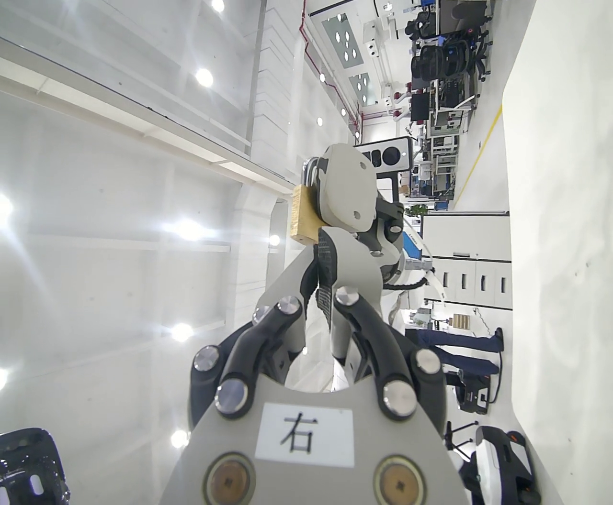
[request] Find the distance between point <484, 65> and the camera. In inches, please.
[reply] Approximately 130.3 inches.
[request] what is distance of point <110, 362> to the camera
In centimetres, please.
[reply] It's roughly 271.3 centimetres from the lens.
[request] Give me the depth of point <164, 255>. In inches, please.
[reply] About 125.0 inches from the camera.
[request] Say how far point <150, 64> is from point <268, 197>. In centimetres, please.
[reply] Roughly 247.8 centimetres in a straight line.
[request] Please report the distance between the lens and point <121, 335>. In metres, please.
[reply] Depth: 2.828 metres.
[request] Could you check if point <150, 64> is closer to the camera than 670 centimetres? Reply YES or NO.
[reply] YES.
